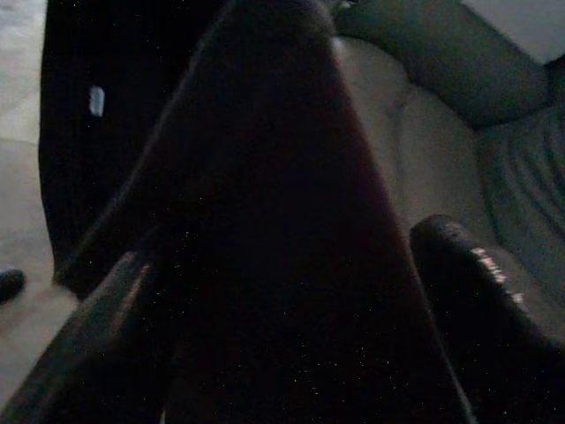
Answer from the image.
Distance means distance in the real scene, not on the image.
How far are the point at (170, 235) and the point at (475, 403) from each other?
about 70 mm
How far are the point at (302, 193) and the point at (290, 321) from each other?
about 35 mm
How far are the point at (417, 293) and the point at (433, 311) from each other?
about 6 mm
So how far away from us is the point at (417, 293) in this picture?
about 82 mm
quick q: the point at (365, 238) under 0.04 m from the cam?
no
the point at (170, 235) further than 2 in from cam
yes
